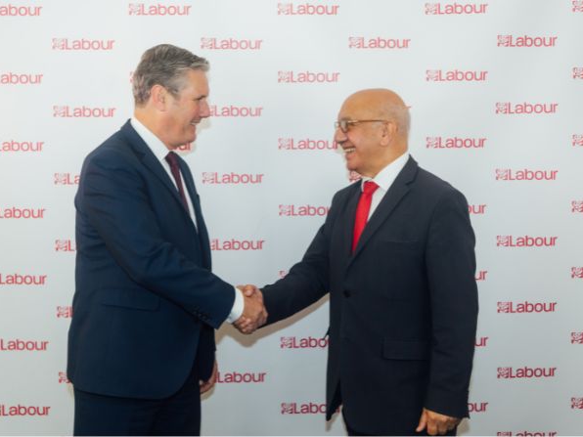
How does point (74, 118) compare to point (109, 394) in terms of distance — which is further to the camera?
point (74, 118)

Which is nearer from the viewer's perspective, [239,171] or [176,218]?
[176,218]

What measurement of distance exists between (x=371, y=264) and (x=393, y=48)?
4.94ft

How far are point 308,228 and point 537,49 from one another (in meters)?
1.58

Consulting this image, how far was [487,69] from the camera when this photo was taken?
331cm

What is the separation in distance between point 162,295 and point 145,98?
798mm

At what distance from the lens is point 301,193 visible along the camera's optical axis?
3.35m

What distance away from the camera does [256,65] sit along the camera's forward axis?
3.28 meters

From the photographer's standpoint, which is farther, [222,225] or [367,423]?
[222,225]

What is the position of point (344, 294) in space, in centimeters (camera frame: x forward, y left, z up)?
(237, -21, -30)

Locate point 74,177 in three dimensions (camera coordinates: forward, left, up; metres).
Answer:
(3.26, 1.18, 0.22)

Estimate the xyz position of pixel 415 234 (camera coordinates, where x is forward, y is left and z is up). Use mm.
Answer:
(2249, -458, -58)

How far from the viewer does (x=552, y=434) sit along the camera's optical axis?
138 inches

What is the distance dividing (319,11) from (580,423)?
9.01 feet

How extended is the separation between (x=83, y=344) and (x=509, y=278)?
7.61 feet

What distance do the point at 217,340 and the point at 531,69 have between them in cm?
229

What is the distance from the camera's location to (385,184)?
245cm

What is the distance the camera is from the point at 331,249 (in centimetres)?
259

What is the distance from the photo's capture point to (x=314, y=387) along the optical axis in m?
3.44

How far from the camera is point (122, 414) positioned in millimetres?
2211

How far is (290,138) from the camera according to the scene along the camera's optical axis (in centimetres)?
332
